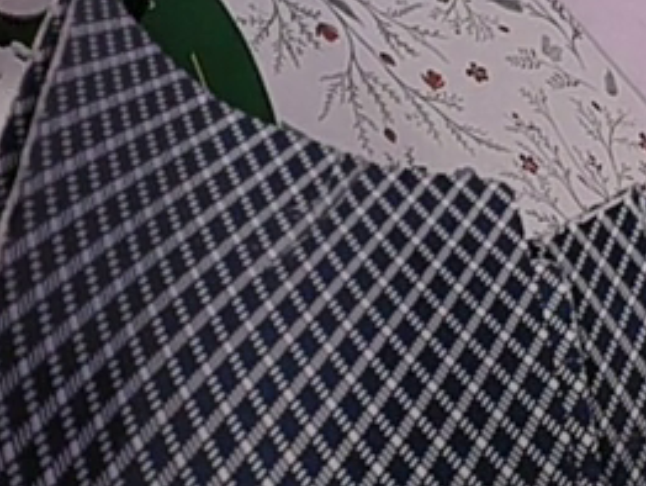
the point at [615, 154] distance from lens (centimeters):
55.4
range to the point at [625, 136] (centimeters):
57.0
distance camera to the point at [615, 99] (centimeters):
58.7
